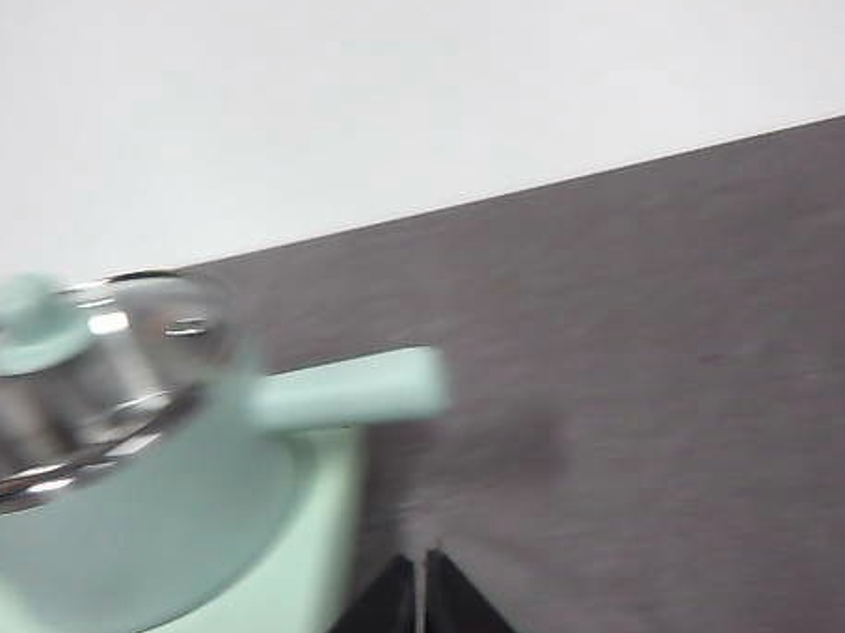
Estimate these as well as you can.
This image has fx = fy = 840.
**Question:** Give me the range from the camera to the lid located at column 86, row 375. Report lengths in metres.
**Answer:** The depth is 0.361 metres.

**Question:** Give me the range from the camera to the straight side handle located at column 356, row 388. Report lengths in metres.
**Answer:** The depth is 0.351 metres.

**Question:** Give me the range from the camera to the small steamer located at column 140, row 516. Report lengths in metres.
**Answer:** The depth is 0.330 metres.

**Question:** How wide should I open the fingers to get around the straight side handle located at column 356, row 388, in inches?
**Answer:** Maybe 1.1 inches.

